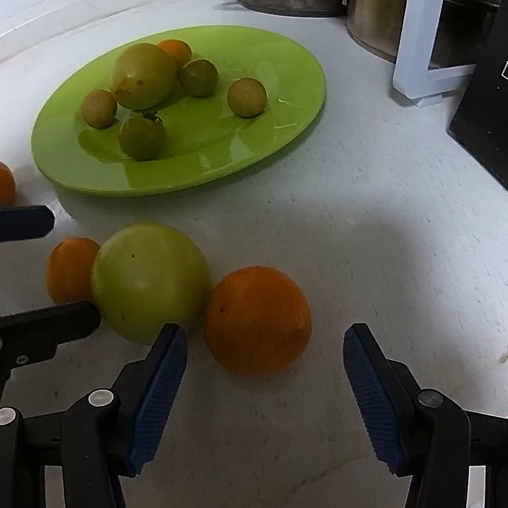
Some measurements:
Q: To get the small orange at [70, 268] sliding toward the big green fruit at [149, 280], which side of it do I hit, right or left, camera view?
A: left
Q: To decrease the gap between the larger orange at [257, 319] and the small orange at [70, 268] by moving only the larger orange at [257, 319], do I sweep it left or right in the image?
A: left
